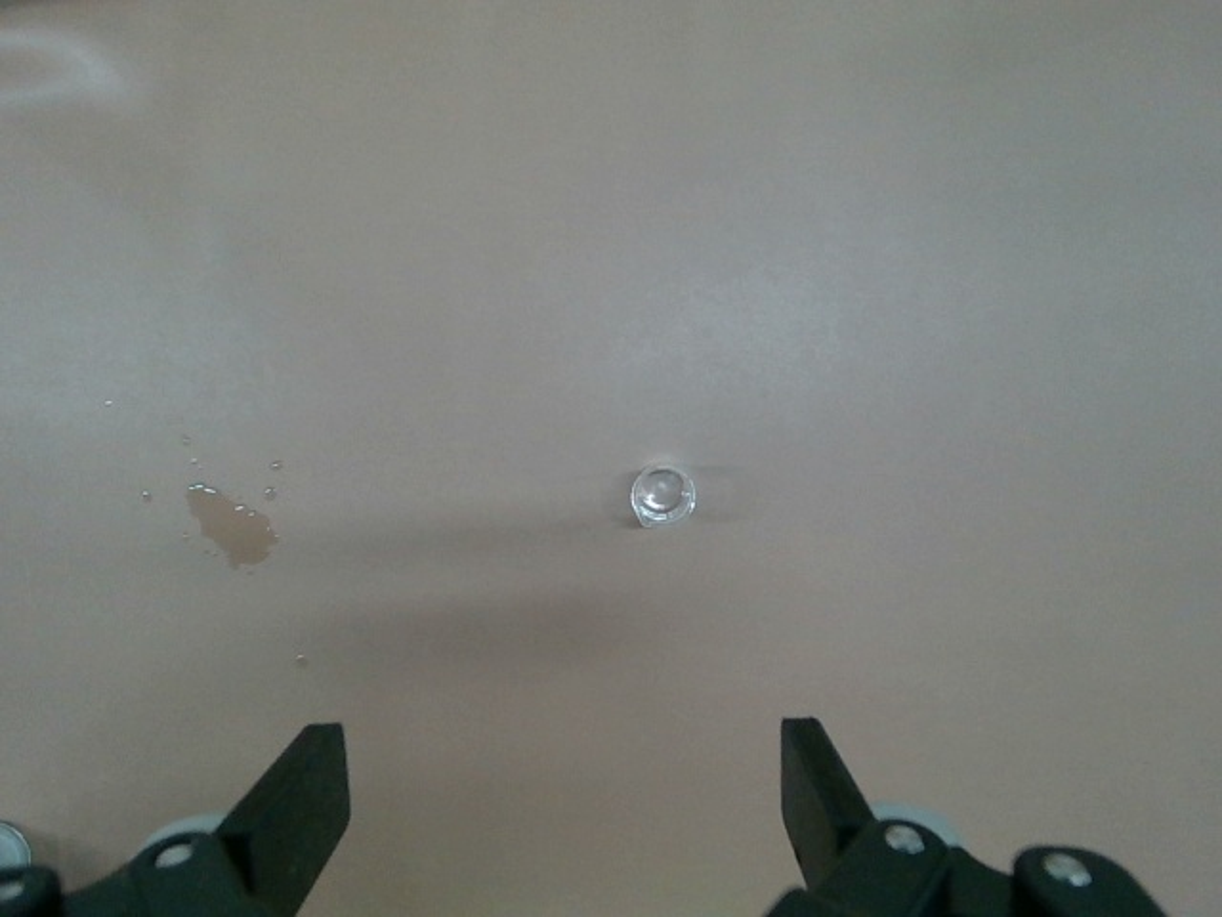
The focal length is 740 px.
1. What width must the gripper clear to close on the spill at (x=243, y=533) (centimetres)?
4.6 centimeters.
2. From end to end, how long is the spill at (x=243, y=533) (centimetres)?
9.2 centimeters.
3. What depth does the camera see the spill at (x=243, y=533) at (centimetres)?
66.0 centimeters.
